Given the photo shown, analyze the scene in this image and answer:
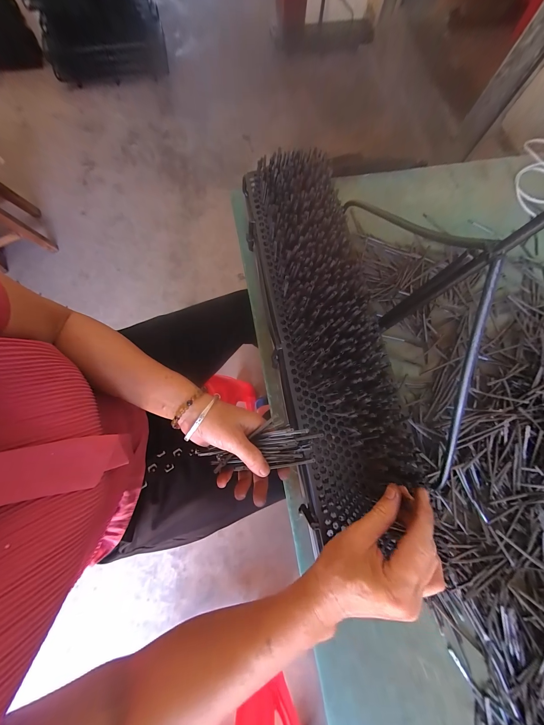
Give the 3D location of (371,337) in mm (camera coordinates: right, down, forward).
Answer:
(127, -32, 300)

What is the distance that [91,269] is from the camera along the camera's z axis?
3.761 feet

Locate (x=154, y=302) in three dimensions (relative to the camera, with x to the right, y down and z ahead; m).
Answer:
(-0.542, -0.275, 1.084)

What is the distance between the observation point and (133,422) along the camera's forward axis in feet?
1.131

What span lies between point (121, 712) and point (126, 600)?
0.873m

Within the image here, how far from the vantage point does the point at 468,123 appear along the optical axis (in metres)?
1.068

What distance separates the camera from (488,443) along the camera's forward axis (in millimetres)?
365

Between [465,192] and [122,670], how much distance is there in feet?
3.026

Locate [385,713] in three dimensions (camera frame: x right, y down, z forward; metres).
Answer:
(0.144, 0.444, 0.298)

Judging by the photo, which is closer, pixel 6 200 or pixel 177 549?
pixel 177 549

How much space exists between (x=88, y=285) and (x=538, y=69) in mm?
1912

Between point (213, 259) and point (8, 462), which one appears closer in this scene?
point (8, 462)

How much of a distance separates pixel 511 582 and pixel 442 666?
145 mm

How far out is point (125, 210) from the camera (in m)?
1.319

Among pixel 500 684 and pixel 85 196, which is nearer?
pixel 500 684

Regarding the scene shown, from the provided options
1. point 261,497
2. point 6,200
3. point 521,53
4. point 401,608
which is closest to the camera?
point 401,608

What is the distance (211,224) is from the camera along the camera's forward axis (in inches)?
44.28

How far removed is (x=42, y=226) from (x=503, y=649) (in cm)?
199.6

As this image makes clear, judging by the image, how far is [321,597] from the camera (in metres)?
0.203

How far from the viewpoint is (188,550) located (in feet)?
2.800

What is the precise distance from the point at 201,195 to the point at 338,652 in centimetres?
163.5

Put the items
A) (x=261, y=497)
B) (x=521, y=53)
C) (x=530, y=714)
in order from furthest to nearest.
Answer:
(x=521, y=53) → (x=530, y=714) → (x=261, y=497)

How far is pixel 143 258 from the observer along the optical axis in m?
1.098
